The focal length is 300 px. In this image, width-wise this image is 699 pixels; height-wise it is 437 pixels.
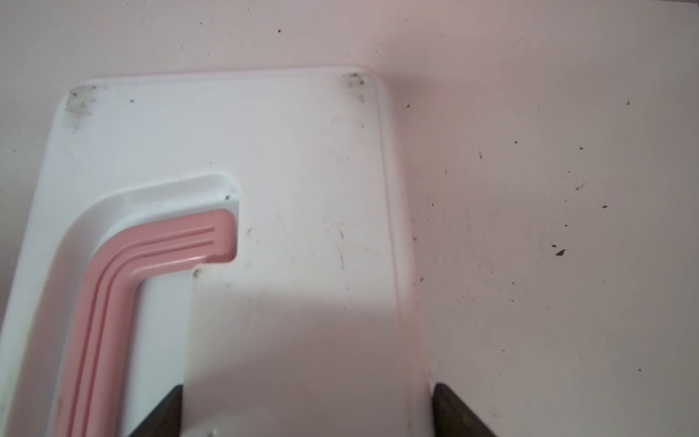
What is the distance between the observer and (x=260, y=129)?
0.364ft

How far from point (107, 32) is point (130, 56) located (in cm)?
4.1

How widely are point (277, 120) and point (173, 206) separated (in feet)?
0.163

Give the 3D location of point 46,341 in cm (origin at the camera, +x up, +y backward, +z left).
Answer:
(-3.8, -8.4, 10.0)

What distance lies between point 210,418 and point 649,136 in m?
0.369

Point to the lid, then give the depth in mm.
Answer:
[264, 149], 108 mm

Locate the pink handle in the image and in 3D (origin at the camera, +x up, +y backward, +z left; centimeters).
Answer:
(111, 298), at (-2.6, -9.3, 8.4)

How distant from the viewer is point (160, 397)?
0.090m

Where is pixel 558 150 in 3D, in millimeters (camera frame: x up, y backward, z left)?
(52, -276, -167)

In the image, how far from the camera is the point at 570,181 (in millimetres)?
268

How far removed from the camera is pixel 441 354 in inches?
8.40

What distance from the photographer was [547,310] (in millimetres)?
231

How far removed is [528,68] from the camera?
0.302 m

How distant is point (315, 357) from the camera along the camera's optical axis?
0.087m

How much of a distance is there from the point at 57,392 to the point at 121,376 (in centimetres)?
1.8

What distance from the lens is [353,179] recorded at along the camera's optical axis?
108 millimetres

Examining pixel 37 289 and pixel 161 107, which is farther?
pixel 161 107

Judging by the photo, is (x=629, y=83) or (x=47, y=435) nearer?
(x=47, y=435)

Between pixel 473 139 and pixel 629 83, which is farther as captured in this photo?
pixel 629 83
